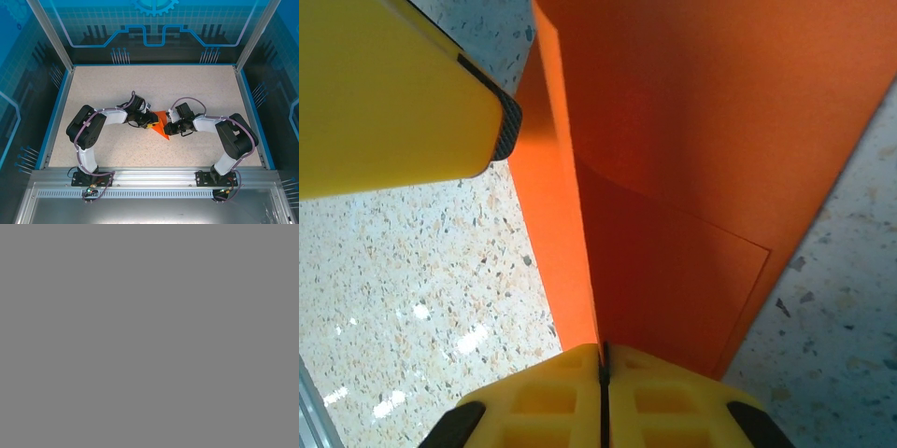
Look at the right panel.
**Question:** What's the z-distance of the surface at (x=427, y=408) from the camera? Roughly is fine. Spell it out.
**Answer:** Seventeen centimetres.

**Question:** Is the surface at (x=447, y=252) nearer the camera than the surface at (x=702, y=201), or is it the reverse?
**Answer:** The surface at (x=702, y=201).

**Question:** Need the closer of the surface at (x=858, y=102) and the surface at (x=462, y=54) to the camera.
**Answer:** The surface at (x=858, y=102).

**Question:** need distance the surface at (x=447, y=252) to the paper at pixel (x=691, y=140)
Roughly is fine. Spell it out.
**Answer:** Eleven centimetres.

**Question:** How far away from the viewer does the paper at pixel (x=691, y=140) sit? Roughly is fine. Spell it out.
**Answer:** Nine centimetres.

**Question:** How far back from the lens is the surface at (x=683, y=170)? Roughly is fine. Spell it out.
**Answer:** Nine centimetres.

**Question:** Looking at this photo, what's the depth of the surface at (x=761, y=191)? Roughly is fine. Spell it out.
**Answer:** Eight centimetres.

